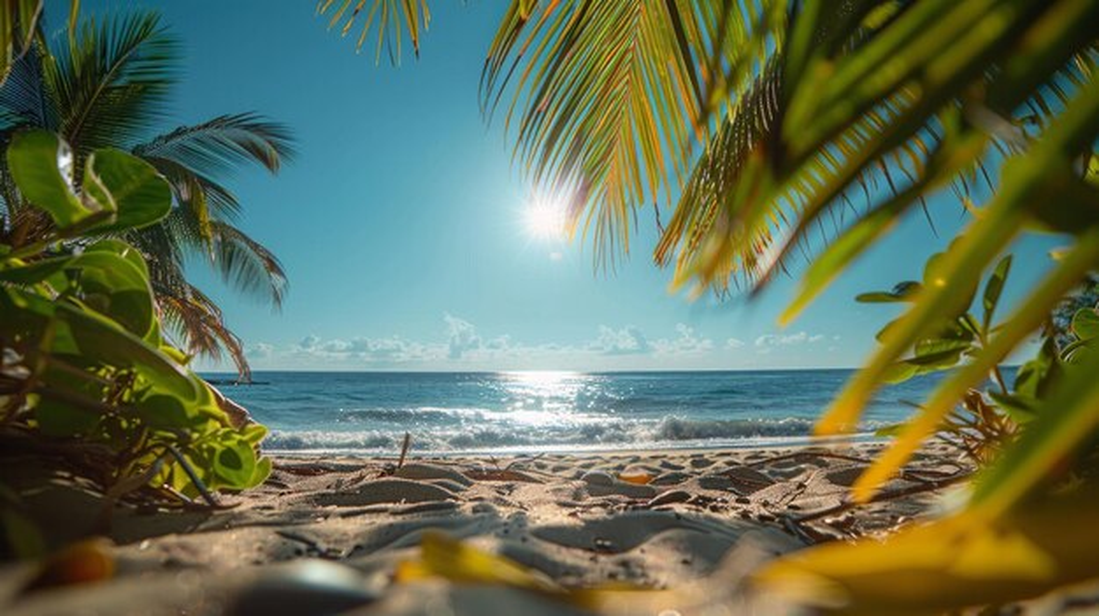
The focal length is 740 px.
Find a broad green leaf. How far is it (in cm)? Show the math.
Location: (125, 350)
Edge pixels: (57, 309), (197, 393)
Apparent size = √((197 − 57)² + (393 − 309)²) = 163 px
True size ≈ 11.0 cm
Distance = focal length × true size ÷ apparent size = 740 × 11.0 ÷ 163 = 49.9 cm
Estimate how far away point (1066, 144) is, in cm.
40.2
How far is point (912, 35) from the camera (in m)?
0.42
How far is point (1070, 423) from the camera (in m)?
0.39
